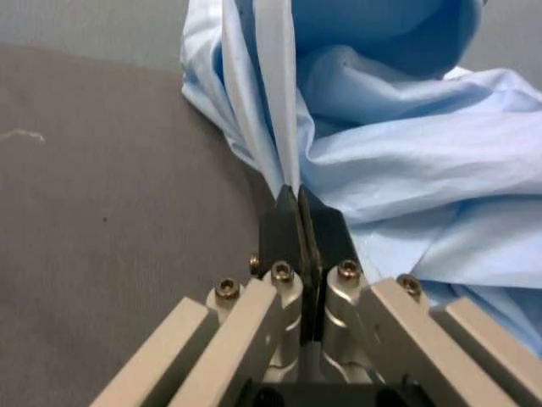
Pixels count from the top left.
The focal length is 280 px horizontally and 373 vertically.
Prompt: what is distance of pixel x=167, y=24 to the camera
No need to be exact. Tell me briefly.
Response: Around 43 centimetres.

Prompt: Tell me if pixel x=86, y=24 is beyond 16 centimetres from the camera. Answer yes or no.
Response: yes

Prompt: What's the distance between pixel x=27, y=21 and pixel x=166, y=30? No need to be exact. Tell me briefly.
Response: It's about 18 centimetres.

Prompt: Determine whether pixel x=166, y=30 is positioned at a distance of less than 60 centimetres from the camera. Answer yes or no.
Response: yes

